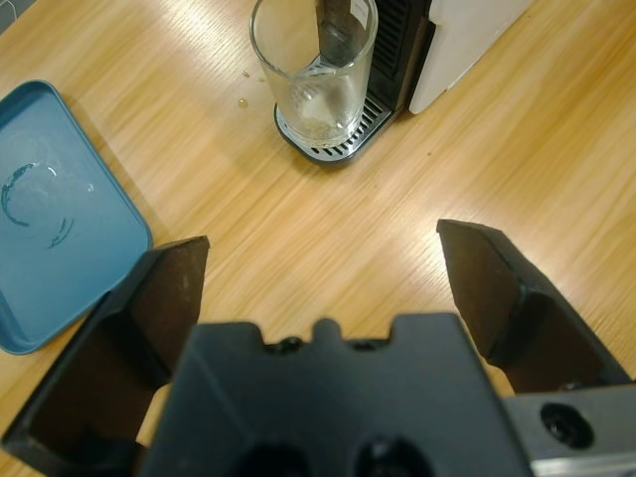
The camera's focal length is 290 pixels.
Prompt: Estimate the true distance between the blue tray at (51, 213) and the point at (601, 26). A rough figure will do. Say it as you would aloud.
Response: fifty-six centimetres

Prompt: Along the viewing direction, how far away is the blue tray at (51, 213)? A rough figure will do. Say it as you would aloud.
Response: twenty-seven centimetres

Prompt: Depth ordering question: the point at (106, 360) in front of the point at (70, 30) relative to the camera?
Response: yes

